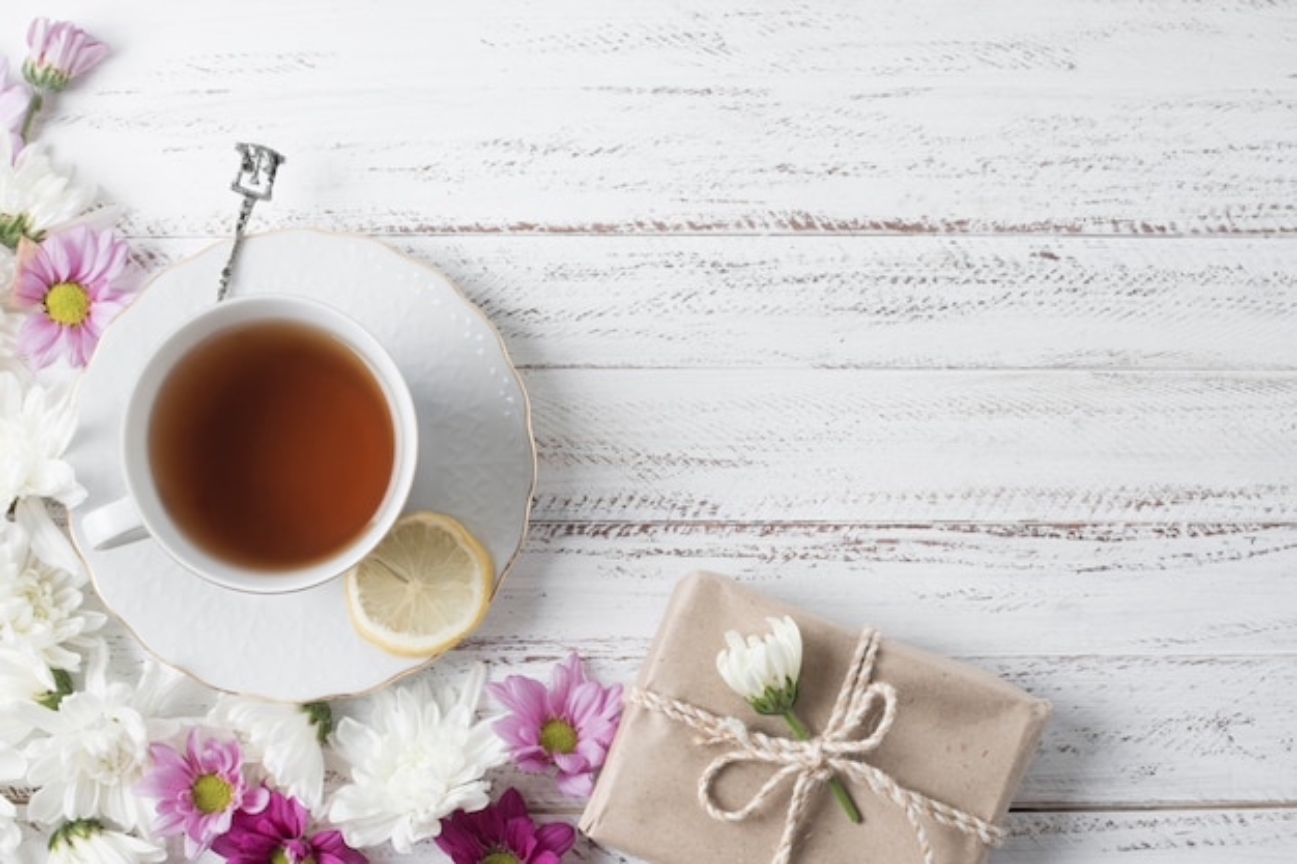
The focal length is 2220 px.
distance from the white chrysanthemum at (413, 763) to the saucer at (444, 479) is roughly 9 cm
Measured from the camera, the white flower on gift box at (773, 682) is 70 cm away.
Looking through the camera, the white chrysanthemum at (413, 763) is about 72 cm away.
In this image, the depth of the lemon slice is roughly 71 cm.
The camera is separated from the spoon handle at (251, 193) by 72 cm.
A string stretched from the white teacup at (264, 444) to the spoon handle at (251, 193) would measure 9 cm.
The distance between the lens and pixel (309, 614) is 72 cm.
